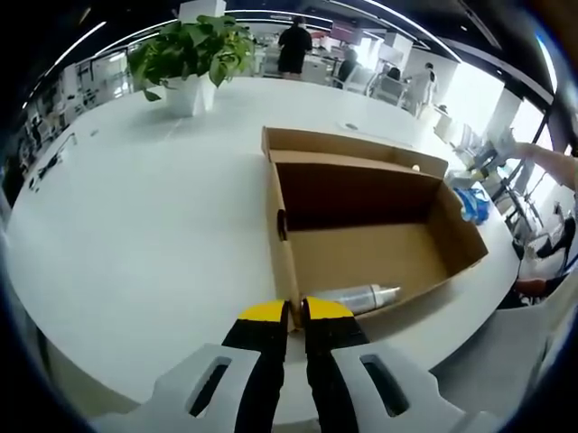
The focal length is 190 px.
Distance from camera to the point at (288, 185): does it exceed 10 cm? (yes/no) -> Yes
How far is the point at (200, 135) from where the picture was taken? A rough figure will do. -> The distance between the lens and the point at (200, 135) is 36 cm.
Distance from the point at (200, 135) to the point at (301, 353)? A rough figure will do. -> As the crow flies, the point at (301, 353) to the point at (200, 135) is 43 cm.
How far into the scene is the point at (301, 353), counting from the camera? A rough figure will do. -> In this image, the depth of the point at (301, 353) is roughly 15 cm.
